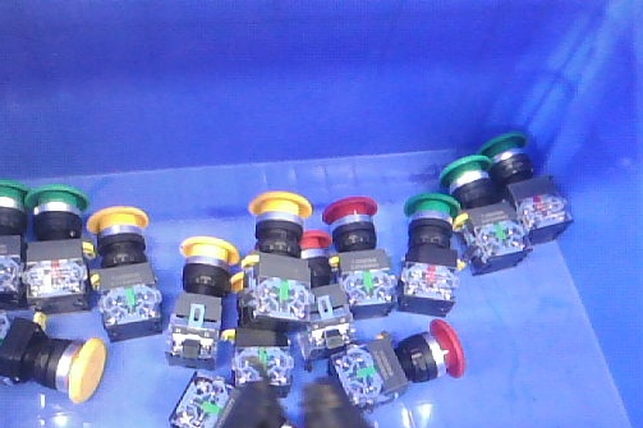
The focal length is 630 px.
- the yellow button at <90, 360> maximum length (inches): 1.4
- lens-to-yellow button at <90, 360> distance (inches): 13.8
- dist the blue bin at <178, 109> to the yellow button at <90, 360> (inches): 6.5
